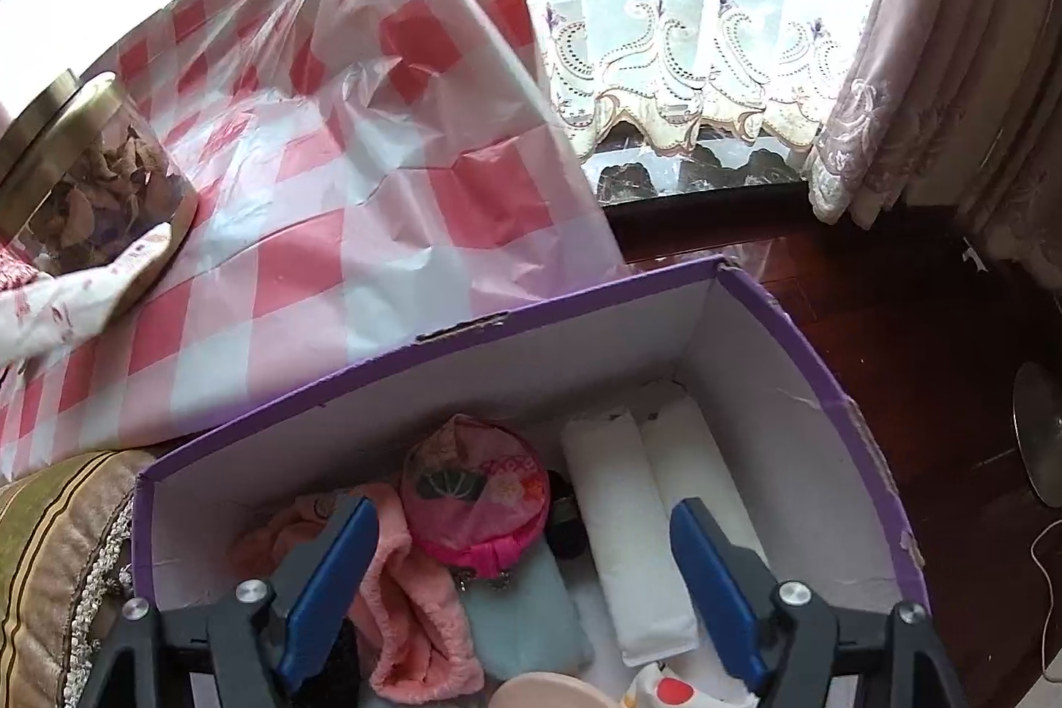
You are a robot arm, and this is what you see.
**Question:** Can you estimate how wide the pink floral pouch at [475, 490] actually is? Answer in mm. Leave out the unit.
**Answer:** 71

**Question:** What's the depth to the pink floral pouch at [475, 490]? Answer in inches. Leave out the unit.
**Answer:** 8.0

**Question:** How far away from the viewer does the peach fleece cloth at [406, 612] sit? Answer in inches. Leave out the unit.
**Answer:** 7.8

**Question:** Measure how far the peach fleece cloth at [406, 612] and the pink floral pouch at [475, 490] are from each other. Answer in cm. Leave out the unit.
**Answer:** 7.5

